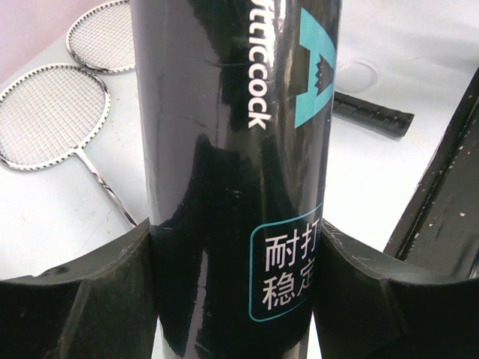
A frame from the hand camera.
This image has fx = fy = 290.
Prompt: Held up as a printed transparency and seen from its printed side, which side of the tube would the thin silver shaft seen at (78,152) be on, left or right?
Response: left

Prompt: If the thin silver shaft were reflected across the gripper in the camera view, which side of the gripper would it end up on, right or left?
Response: right

